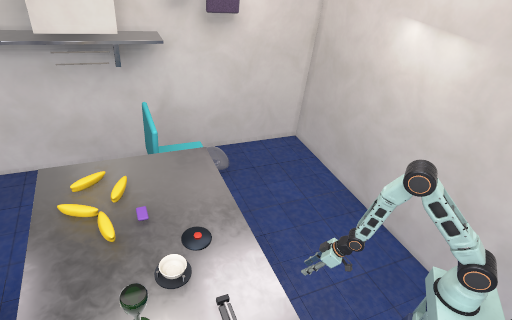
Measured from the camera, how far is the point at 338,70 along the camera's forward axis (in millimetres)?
3235

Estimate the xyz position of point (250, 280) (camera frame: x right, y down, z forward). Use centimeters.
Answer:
(-2.3, 50.4, 137.1)

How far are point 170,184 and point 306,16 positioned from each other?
2394 mm

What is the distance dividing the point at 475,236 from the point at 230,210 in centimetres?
106.6

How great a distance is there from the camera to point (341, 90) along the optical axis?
127.47 inches

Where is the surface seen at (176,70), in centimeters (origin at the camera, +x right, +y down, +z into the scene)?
(-74.9, -84.3, 308.6)

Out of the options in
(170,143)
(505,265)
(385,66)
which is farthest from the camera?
(170,143)

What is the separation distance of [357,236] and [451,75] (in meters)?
1.62

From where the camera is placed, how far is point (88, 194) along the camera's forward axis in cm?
168.4

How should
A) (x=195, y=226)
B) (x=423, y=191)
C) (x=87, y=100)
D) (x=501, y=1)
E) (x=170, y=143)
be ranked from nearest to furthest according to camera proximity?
(x=423, y=191) → (x=195, y=226) → (x=501, y=1) → (x=87, y=100) → (x=170, y=143)

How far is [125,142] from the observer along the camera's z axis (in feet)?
10.78

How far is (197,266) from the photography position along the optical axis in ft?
4.59

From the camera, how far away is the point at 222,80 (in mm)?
3336

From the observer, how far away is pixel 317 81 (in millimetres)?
3579

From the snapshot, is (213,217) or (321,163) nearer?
(213,217)

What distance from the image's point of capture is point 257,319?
1235 mm

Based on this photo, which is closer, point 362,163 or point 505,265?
point 505,265

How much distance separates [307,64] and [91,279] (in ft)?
10.05

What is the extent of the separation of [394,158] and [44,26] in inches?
111.72

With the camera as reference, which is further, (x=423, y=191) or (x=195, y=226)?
(x=195, y=226)

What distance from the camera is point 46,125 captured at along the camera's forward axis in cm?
289.1

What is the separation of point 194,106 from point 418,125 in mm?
2086

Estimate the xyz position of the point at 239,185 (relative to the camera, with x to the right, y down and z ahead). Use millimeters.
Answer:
(-162, 251, 3225)
